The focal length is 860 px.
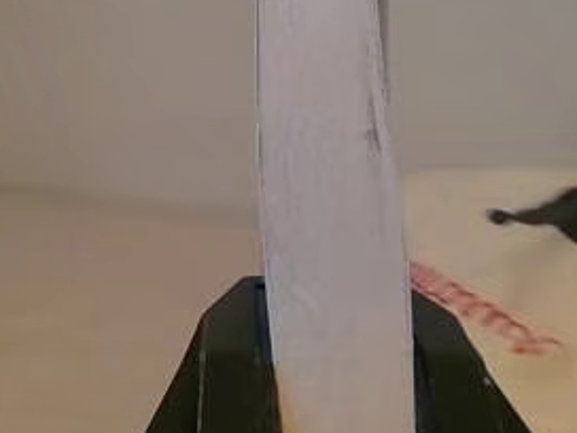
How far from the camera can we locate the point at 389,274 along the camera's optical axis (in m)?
0.077

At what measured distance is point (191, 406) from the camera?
75 mm

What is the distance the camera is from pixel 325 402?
0.074m

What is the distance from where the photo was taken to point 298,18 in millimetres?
88

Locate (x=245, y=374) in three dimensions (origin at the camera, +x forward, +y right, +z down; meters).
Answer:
(0.077, -0.004, 0.014)

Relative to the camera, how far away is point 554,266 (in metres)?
0.653

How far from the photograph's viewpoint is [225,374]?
0.077 metres

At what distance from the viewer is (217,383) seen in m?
0.076

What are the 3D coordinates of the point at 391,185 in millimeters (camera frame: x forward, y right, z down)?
(81, 9, -3)

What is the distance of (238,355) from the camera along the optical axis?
79 millimetres

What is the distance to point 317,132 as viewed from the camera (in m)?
0.083

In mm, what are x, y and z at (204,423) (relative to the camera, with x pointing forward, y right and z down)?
(72, -7, 17)
